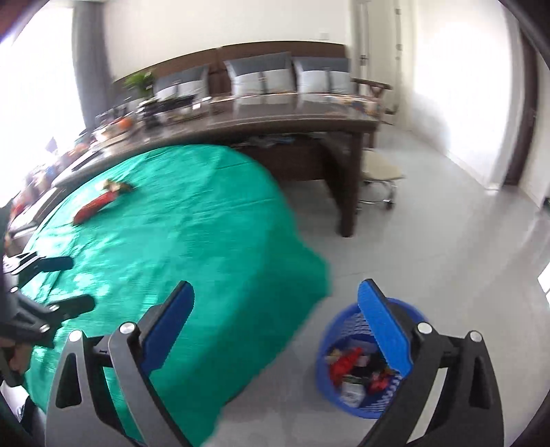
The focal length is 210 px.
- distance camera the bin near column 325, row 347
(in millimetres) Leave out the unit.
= 346
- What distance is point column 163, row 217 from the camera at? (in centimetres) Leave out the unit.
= 29.0
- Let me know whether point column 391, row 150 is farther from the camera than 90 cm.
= yes
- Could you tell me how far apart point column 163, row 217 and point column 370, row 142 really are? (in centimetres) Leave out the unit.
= 183.2
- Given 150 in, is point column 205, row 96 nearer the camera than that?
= yes
